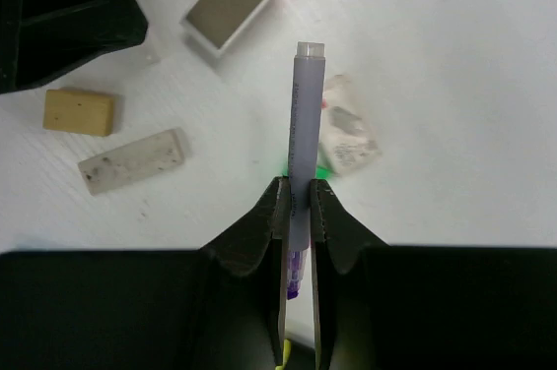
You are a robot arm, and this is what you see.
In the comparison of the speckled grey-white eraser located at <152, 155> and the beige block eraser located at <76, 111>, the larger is the speckled grey-white eraser.
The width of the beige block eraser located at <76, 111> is 2.2 cm.
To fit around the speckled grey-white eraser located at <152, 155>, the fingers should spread 2.0 cm.
